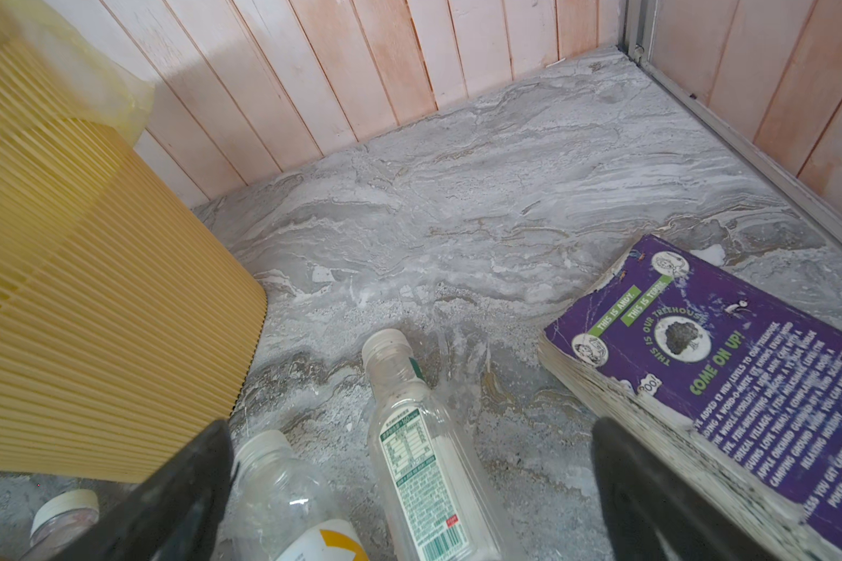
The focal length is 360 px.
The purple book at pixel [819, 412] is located 24.0cm from the end effector's fingertips.
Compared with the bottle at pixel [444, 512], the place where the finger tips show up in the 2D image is higher.
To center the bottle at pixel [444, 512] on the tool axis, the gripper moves 2.0cm to the right and 12.0cm down.
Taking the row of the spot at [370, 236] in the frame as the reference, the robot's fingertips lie below it.
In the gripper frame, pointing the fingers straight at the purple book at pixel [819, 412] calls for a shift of 21.7cm to the right and 7.8cm down.
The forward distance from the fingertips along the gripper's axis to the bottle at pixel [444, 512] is 4.5cm.
